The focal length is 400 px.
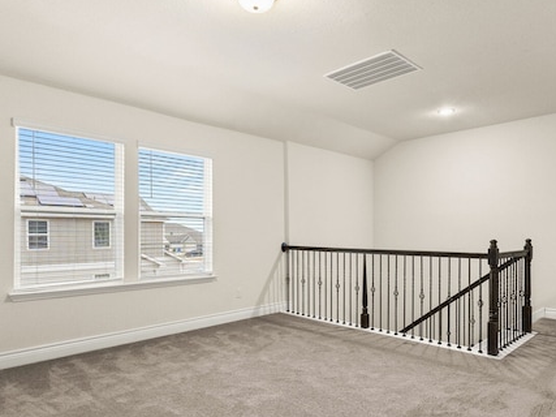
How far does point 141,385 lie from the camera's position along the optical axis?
2979 millimetres

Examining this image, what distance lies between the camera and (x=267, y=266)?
537 cm

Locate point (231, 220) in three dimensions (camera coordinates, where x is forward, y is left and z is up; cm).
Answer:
(503, 57, -16)

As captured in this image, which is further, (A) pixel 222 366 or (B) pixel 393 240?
(B) pixel 393 240

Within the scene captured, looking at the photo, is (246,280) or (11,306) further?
(246,280)

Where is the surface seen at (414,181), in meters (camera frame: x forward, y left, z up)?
(6.20, -2.19, 0.42)

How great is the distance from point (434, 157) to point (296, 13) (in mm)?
3944

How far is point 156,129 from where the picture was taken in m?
4.51

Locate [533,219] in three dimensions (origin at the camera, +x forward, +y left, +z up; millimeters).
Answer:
(4888, -3310, -142)

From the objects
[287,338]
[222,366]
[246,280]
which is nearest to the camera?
[222,366]

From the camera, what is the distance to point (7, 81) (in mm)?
3626

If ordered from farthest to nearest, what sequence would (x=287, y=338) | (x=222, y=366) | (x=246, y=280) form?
(x=246, y=280) → (x=287, y=338) → (x=222, y=366)

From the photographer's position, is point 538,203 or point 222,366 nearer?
point 222,366

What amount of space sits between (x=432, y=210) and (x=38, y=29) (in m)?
5.16

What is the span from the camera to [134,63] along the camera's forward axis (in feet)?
11.9

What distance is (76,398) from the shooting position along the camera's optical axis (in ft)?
9.13

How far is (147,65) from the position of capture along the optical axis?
12.1ft

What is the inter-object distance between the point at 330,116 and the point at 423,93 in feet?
4.22

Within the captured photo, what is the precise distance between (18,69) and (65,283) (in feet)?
6.13

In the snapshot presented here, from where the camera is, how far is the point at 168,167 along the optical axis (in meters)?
4.60

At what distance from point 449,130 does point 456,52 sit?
105 inches

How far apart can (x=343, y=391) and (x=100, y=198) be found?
2.93 metres

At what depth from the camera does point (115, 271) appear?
13.7 ft
